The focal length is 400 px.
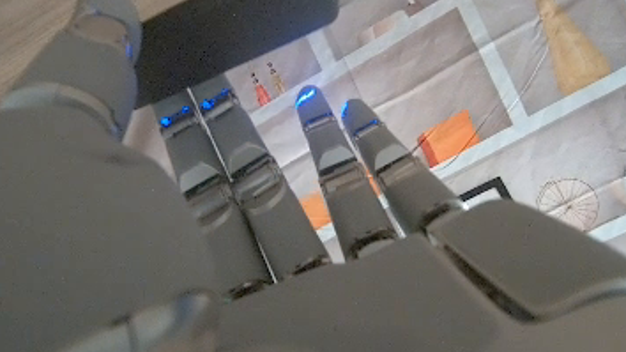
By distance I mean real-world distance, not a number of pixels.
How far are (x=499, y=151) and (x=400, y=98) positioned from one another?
0.126 m

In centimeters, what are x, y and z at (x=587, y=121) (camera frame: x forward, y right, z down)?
(45.4, 30.8, -5.7)

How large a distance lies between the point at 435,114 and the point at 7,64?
0.434 metres

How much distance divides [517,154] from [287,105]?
0.897 feet

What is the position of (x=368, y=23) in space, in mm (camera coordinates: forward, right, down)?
(482, 67, -170)

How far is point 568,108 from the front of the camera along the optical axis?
1.497ft

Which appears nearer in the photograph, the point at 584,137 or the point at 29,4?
the point at 29,4

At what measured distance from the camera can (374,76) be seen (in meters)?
0.480

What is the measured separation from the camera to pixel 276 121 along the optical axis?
49.2 centimetres

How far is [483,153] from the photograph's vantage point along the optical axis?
466 mm

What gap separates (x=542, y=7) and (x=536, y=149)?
0.487 ft

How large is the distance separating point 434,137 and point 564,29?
0.592 feet

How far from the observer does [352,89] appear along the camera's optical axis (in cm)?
48.1

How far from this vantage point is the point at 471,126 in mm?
467

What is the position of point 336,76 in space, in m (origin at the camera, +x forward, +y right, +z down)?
(0.483, 0.028, -0.111)

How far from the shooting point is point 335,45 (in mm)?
485

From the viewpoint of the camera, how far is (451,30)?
471 millimetres

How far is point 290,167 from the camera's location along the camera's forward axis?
0.490m

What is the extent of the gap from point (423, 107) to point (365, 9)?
0.130 meters
